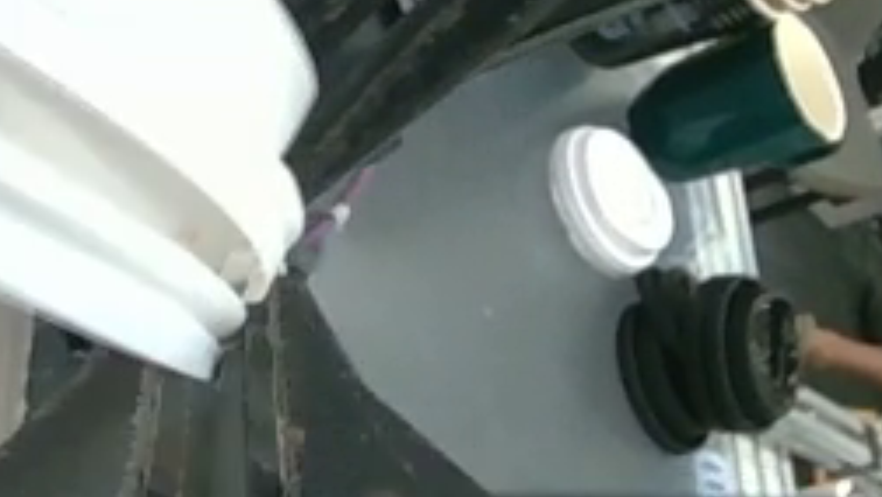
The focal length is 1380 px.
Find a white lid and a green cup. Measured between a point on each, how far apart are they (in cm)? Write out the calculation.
White lid: at (617, 215), depth ~ 79.4 cm
Green cup: at (757, 103), depth ~ 82.5 cm
Offset across the image ~ 11.3 cm
Depth offset = 82.5 - 79.4 = 3.1 cm
Straight-line distance = sqrt(offset across the image**2 + depth offset**2) = sqrt(11.3**2 + 3.1**2) = 11.7 cm
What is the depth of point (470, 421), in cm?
65.8
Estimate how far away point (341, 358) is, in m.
0.114
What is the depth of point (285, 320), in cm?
12.2
